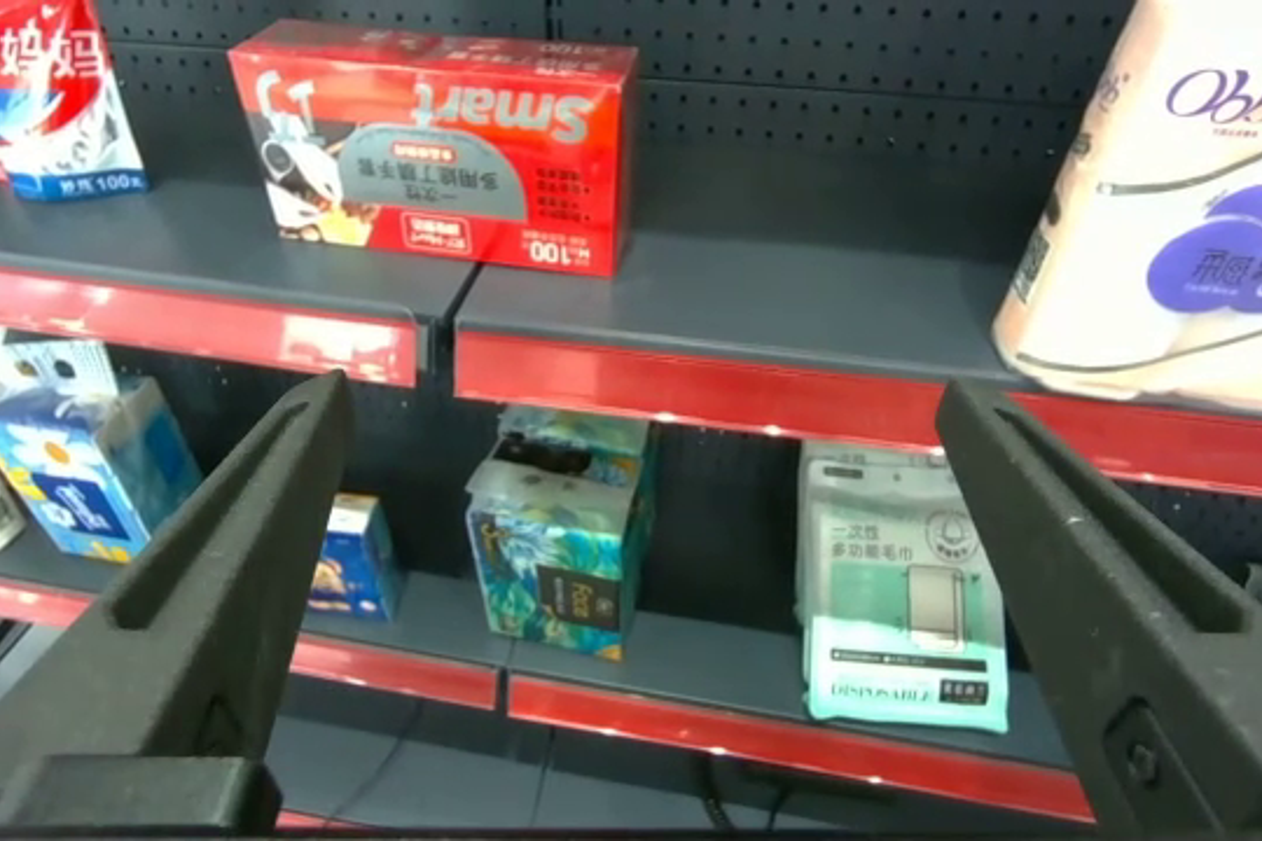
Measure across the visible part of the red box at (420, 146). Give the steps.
True size ≈ 22.9 cm
Edges: (254, 133), (626, 163)
Size in pixels = sqrt((626 - 254)^2 + (163 - 133)^2) = 373 px
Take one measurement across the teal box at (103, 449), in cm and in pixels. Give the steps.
True size ≈ 15.6 cm
Edges: (27, 503), (167, 406)
Size in pixels = sqrt((167 - 27)^2 + (503 - 406)^2) = 170 px
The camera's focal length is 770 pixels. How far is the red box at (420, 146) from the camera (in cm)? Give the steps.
Depth = focal length * true size / size in pixels = 770 * 22.9 / 373 = 47.3 cm
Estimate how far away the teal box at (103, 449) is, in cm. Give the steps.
Depth = focal length * true size / size in pixels = 770 * 15.6 / 170 = 70.7 cm
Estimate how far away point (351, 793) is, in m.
0.939
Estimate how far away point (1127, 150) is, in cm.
34.0
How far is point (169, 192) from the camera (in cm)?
55.8
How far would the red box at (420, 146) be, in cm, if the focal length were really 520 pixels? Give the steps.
Depth = focal length * true size / size in pixels = 520 * 22.9 / 373 = 31.9 cm
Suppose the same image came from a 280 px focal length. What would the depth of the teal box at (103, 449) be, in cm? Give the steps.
Depth = focal length * true size / size in pixels = 280 * 15.6 / 170 = 25.7 cm
